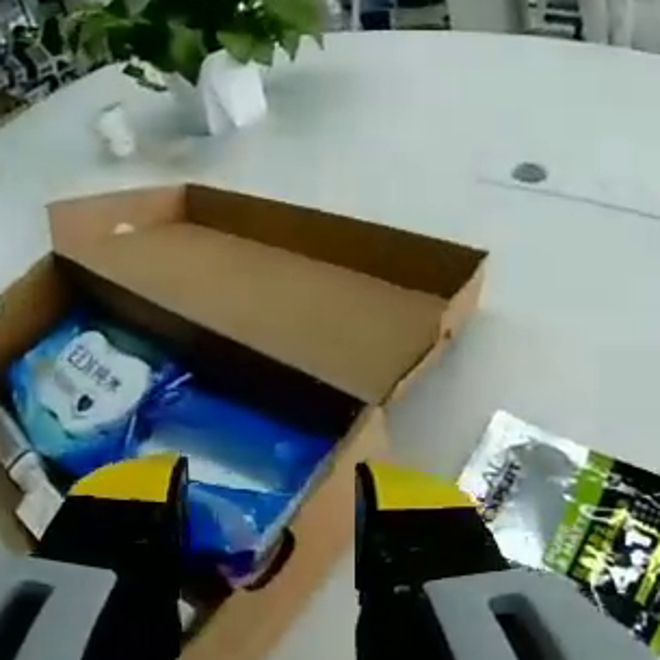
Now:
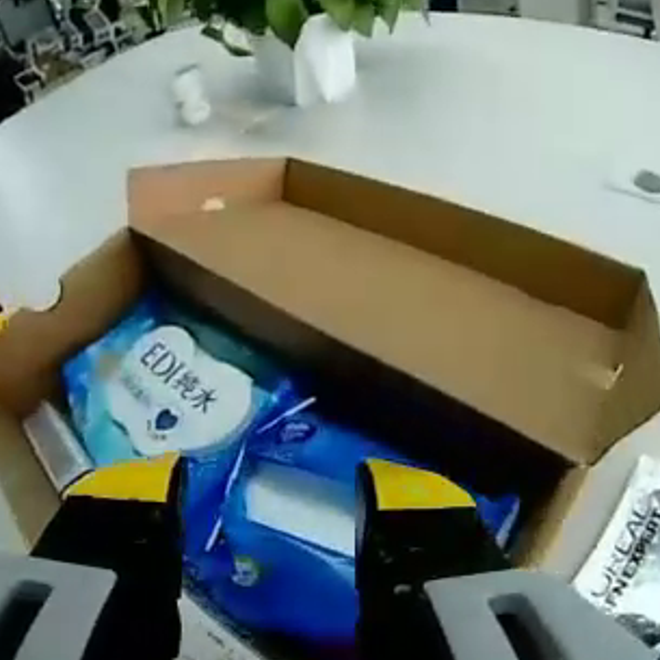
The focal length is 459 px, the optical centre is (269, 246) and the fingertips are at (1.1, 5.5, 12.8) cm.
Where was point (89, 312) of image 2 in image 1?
[25, 324]
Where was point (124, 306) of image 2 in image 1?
[54, 317]
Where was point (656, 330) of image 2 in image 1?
[476, 293]
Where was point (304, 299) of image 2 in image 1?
[191, 302]
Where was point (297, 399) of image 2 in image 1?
[177, 375]
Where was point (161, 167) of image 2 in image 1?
[73, 200]
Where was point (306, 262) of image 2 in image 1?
[192, 270]
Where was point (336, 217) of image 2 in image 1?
[227, 231]
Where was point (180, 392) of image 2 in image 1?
[96, 381]
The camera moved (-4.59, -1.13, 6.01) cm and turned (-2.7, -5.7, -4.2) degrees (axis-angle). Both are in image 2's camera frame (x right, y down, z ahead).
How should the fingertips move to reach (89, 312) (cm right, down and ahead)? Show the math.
Match in image 1: (25, 324)
Lens distortion: too large to triangulate
Depth ≈ 29.1 cm
Right of the camera ≈ -12.1 cm
Down from the camera ≈ 4.5 cm
Offset = (right, down, depth) − fingertips = (-12.1, 4.5, 29.1) − (1.1, 5.5, 12.8) = (-13.2, -1.0, 16.3) cm
If I closed now, would that point be between the fingertips? no
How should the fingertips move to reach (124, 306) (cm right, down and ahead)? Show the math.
Match in image 1: (54, 317)
Lens distortion: too large to triangulate
Depth ≈ 30.7 cm
Right of the camera ≈ -10.1 cm
Down from the camera ≈ 4.2 cm
Offset = (right, down, depth) − fingertips = (-10.1, 4.2, 30.7) − (1.1, 5.5, 12.8) = (-11.2, -1.3, 17.9) cm
If I closed now, would that point be between the fingertips? no
